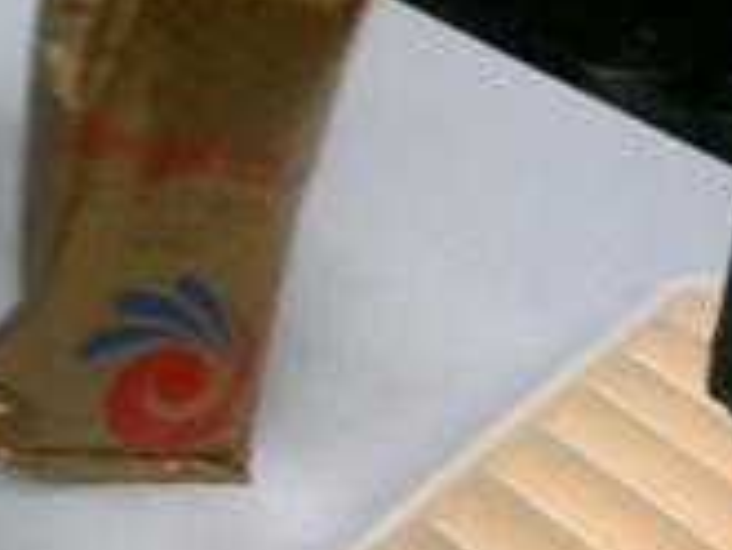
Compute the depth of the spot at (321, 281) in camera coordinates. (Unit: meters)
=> Approximately 0.400 meters.
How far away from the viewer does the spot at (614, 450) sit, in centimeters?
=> Approximately 28.1 centimeters.
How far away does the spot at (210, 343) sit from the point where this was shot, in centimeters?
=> Approximately 27.8 centimeters.
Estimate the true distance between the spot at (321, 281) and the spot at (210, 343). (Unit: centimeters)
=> Approximately 12.6 centimeters.
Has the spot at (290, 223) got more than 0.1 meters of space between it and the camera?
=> Yep.
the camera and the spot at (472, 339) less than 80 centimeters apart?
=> Yep.
